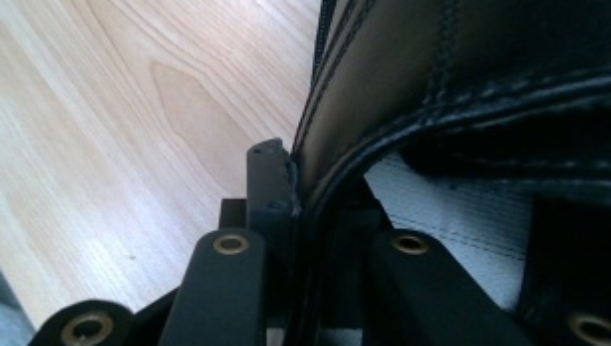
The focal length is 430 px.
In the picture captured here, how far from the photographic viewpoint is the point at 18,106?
204 millimetres

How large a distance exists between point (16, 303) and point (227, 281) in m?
0.219

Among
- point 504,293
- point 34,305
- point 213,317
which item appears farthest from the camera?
point 34,305

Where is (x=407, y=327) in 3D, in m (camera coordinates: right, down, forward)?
(0.013, 0.020, 0.060)

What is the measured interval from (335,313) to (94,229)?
145 millimetres

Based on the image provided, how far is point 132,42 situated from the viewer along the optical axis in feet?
0.624

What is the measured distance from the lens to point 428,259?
7.3cm

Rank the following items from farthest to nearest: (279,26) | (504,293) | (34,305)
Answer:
(34,305) > (279,26) > (504,293)

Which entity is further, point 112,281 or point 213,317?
point 112,281

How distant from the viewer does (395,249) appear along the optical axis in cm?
7.5

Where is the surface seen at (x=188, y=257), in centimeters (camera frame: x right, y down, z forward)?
(-4.9, 3.5, 17.8)

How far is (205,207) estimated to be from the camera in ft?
0.581

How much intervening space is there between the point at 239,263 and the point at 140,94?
14.3 centimetres

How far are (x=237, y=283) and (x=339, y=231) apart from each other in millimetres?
25

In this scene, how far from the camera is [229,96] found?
0.177m

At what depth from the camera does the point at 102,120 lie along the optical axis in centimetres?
19.1

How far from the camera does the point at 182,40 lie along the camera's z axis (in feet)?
0.604

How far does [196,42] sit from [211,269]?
0.140m

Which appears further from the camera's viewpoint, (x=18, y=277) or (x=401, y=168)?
(x=18, y=277)

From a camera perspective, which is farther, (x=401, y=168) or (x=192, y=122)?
(x=192, y=122)

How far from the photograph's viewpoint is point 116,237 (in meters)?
0.186

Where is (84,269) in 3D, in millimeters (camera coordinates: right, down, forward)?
(-100, 44, 189)

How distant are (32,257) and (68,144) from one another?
0.057 m
